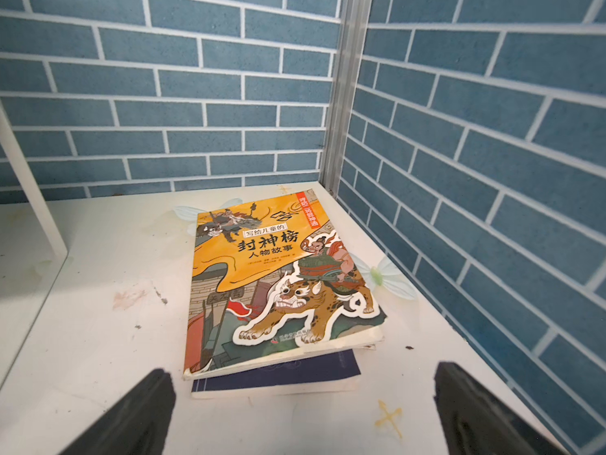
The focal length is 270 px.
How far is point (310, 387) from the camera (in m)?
0.223
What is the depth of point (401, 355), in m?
0.259
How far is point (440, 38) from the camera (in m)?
0.328
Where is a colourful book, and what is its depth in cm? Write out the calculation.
Pixel: (283, 303)
Edges: (190, 298), (354, 264)
Span in the image = sqrt((354 - 190)^2 + (298 - 264)^2) = 167 px
Real span: about 17.6 cm
Depth = focal length * real span / span in the image = 270 * 17.6 / 167 = 28.5 cm
